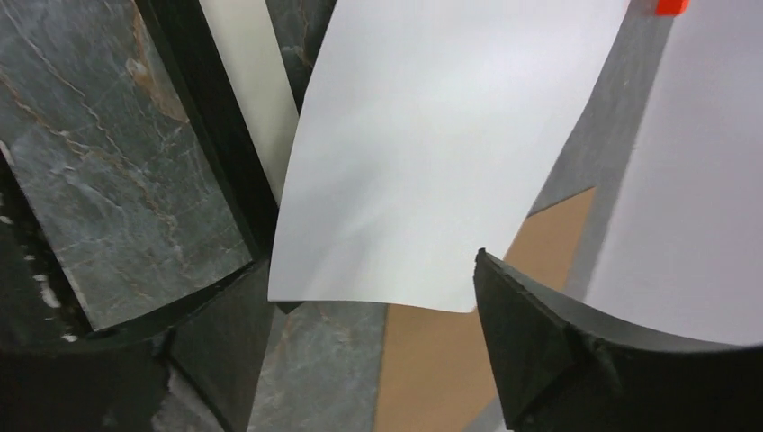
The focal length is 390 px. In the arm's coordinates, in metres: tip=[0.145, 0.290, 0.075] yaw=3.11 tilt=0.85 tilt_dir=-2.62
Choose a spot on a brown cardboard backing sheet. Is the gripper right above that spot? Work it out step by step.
Brown cardboard backing sheet: pixel (435, 378)
Spot straight below the gripper: (291, 212)
Gap right in the image ≈ 0.148 m
Gap up in the image ≈ -0.246 m
Image right, in the arm's axes = (cos(yaw), sin(yaw)) = (cos(3.11), sin(3.11)) = (-1.000, 0.032)
Image up, in the arm's axes = (-sin(yaw), cos(yaw)) = (-0.032, -1.000)
Move = gap right * image right + gap up * image up = 0.148 * (-1.000, 0.032) + (-0.246) * (-0.032, -1.000) = (-0.140, 0.251) m
Target = tip + move = (0.145, 0.290) + (-0.140, 0.251) = (0.005, 0.541) m
Distance to move = sqrt((-0.140)^2 + 0.251^2) = 0.287 m
Lined up (within 0.02 m)? 0.287 >= 0.02, so no
